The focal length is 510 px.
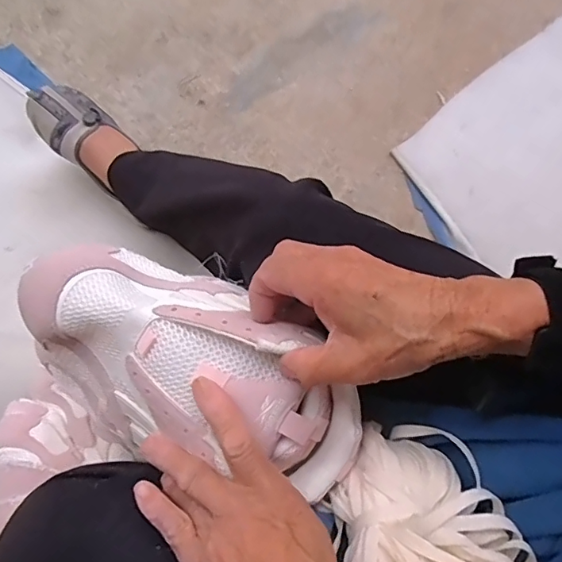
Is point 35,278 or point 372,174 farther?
point 372,174

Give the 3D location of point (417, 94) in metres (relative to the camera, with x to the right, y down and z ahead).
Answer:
(0.220, -0.299, 0.823)

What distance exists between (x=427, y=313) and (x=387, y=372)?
37 mm

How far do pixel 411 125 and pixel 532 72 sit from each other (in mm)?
230

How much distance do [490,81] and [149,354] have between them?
2.512ft

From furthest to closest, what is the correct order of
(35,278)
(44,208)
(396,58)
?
(396,58) → (44,208) → (35,278)

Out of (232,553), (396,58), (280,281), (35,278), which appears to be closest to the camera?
(232,553)

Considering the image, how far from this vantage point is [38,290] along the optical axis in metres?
0.320

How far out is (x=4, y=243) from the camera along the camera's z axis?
0.738m

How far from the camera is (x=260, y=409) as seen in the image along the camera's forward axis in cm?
31.0

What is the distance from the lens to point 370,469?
0.319 m

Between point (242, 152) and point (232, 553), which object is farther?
point (242, 152)

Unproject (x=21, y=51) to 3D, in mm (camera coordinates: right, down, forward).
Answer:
(-421, -373, 830)

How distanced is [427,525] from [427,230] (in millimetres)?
539

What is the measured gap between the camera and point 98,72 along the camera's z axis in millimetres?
826

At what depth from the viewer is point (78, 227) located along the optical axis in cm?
75.0

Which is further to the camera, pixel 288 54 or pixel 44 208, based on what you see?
pixel 288 54

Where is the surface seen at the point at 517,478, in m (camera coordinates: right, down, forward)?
(0.149, 0.124, 0.322)

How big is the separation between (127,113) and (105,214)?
0.572 feet

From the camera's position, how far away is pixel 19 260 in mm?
732

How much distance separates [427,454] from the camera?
332mm

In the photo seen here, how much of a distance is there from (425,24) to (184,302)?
74.7cm

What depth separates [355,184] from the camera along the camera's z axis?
78.8 centimetres
